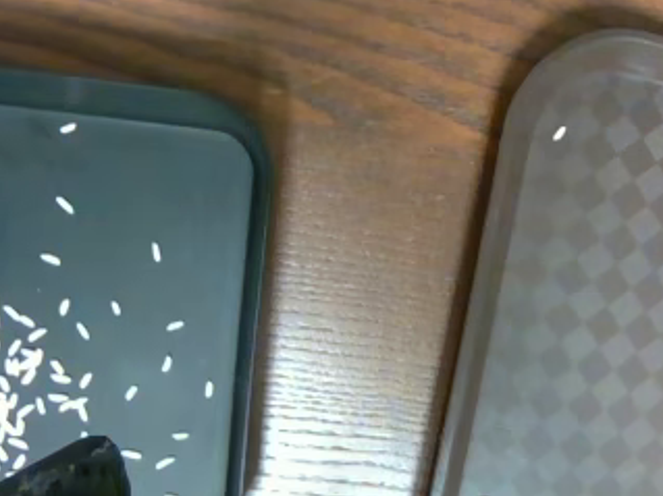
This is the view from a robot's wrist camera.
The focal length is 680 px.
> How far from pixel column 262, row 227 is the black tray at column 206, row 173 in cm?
2.8 centimeters
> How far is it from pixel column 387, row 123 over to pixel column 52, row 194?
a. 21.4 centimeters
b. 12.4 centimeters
b. 12.4 centimeters
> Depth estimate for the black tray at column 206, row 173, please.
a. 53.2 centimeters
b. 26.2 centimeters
b. 26.2 centimeters
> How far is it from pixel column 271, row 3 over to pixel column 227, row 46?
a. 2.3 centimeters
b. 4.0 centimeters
a. 2.3 centimeters
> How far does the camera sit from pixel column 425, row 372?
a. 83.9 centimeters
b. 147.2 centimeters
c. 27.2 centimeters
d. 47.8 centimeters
c. 27.2 centimeters
